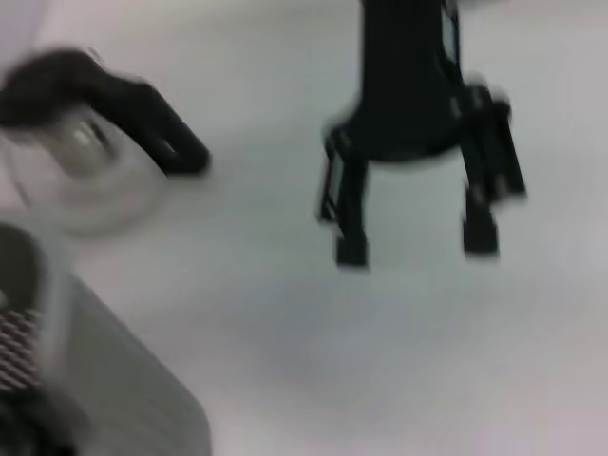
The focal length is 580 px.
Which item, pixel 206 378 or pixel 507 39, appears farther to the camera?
pixel 507 39

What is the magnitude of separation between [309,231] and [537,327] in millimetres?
172

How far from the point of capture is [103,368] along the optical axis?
0.716 ft

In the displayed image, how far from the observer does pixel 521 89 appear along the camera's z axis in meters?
0.483

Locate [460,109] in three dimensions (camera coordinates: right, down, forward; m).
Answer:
(0.069, -0.052, 0.248)

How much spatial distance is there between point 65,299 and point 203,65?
43.5cm

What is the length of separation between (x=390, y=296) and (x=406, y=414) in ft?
0.264

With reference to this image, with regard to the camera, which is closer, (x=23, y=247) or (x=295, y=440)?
(x=23, y=247)

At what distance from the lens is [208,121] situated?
543 millimetres

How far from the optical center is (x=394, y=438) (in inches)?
13.44

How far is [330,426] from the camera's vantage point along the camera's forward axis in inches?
13.93

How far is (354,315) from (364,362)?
0.034 meters

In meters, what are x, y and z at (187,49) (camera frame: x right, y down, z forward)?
(-0.117, -0.193, 0.617)

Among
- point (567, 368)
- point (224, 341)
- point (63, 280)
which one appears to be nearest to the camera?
point (63, 280)

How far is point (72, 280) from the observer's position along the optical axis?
0.213 meters

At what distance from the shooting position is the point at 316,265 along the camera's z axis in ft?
1.390

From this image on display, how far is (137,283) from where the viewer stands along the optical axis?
0.449 m

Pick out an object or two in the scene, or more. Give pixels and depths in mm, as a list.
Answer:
- bin (115,381): 227 mm
